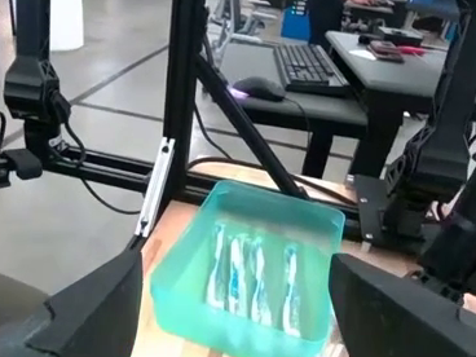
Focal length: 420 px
Please estimate how far the toothbrush seen at (216, 281) lies ahead of the gripper tips along its pointing axis.
approx. 35.6cm
